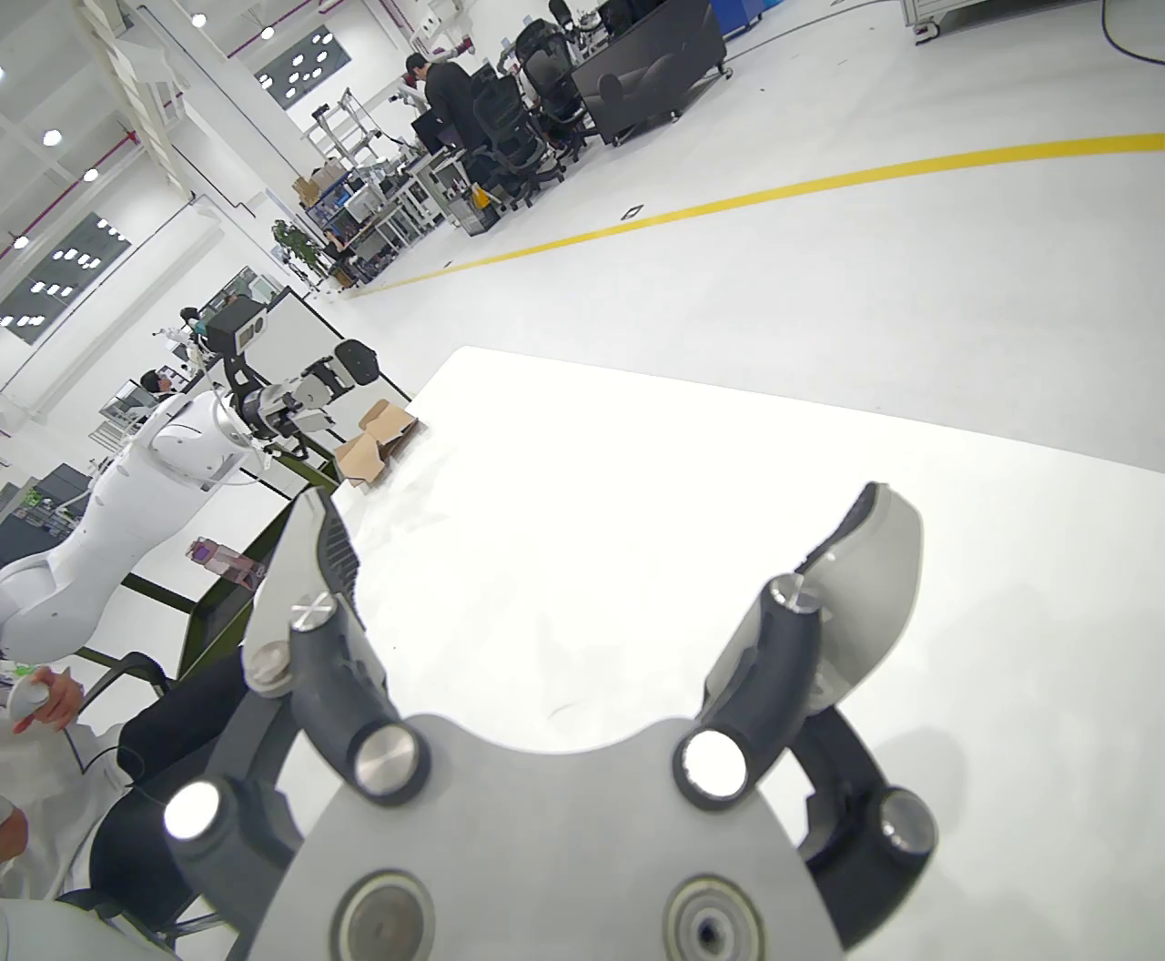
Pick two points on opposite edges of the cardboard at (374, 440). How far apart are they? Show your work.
True size ≈ 14.4 cm
Opposite edges: (346, 477), (401, 408)
Size in pixels = sqrt((401 - 346)^2 + (477 - 408)^2) = 88 px
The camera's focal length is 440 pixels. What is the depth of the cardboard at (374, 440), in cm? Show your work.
Depth = focal length * true size / size in pixels = 440 * 14.4 / 88 = 72.0 cm
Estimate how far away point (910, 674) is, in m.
0.204
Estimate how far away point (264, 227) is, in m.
5.439
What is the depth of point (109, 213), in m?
4.552
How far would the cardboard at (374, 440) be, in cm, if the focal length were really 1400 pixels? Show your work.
Depth = focal length * true size / size in pixels = 1400 * 14.4 / 88 = 229.1 cm
